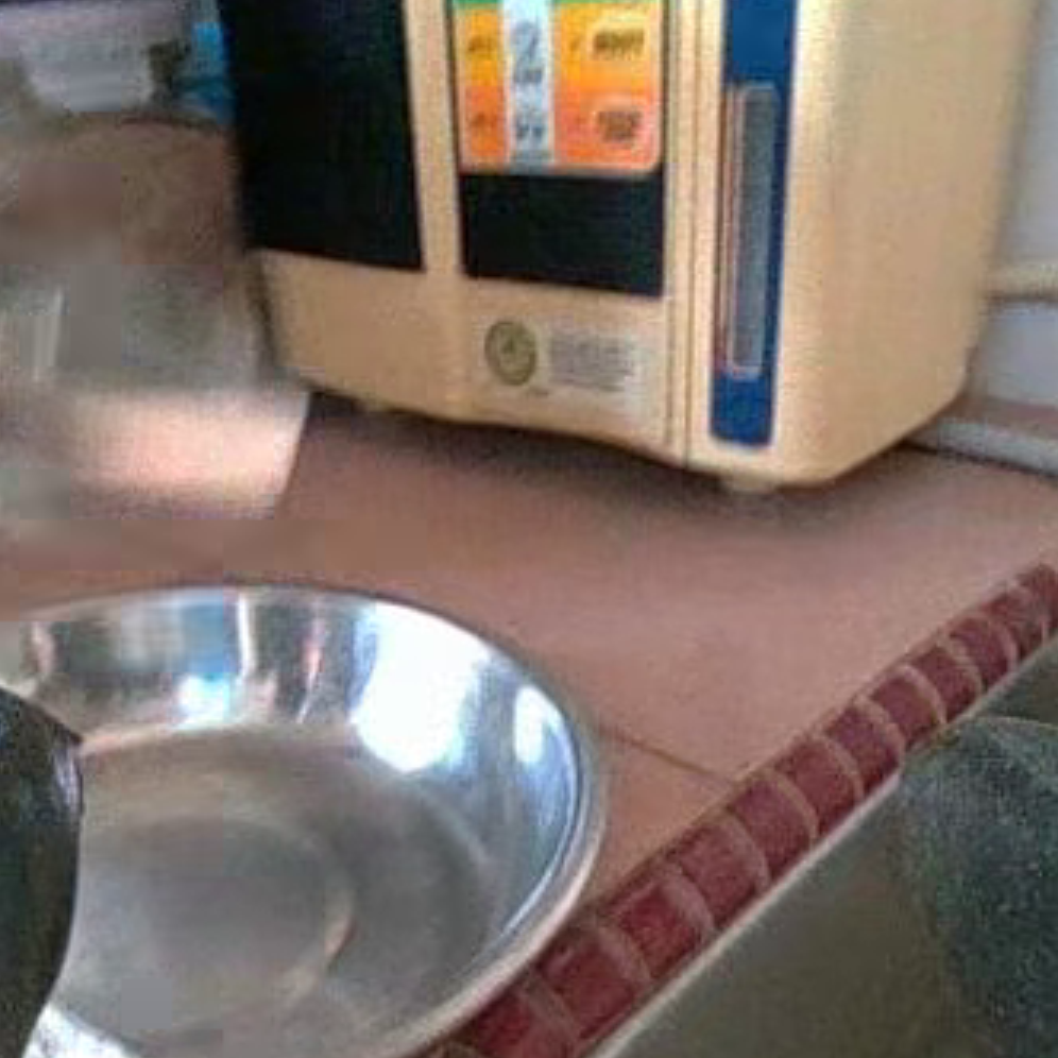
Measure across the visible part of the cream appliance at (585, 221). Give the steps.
Physical size ≈ 23.4 cm
Edges: (250, 221), (999, 221)
Size in the image = 999 − 250 = 749 px
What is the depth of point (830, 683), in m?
0.291
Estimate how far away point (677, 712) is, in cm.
28.4
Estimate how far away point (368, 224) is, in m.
0.396
